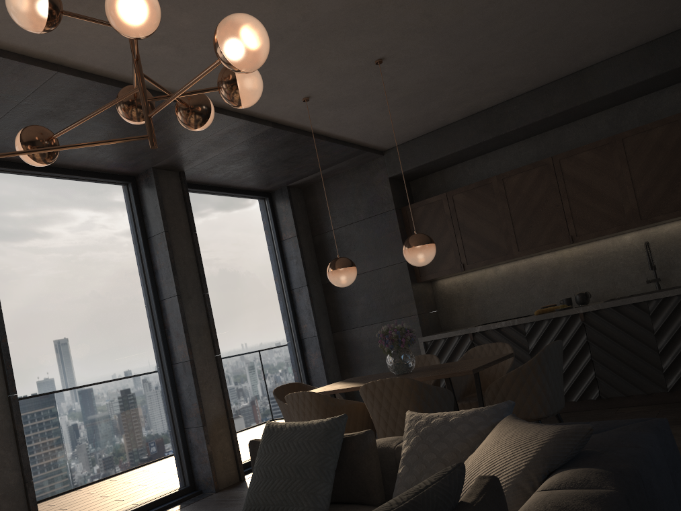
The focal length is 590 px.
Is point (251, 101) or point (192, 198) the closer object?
point (251, 101)

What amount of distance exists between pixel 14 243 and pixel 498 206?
14.5 ft

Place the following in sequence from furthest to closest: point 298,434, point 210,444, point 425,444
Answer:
point 210,444 → point 298,434 → point 425,444

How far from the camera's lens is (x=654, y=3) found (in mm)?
4543

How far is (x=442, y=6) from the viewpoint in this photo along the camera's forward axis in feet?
12.9

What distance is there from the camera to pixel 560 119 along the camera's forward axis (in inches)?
231

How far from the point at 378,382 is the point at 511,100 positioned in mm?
3584

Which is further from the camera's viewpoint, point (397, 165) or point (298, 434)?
point (397, 165)

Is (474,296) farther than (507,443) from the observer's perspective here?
Yes

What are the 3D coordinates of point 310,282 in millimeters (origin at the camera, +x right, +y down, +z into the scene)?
(-359, 318, 7046)

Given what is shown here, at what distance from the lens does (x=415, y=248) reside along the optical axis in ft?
13.8

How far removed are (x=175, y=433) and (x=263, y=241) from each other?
8.27 ft

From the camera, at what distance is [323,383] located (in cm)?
681

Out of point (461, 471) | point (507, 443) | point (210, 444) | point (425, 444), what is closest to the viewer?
point (461, 471)

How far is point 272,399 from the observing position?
6413 mm

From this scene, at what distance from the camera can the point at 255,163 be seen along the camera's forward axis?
606 cm

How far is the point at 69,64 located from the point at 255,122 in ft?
5.36

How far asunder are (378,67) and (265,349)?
330 cm

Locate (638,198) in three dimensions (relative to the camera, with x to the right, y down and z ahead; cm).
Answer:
(266, -50, 538)

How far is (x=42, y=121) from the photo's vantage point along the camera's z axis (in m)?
4.19

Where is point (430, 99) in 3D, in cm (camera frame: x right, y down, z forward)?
(81, -139, 549)

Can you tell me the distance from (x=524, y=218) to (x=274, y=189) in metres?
2.90

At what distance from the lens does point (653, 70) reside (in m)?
5.21
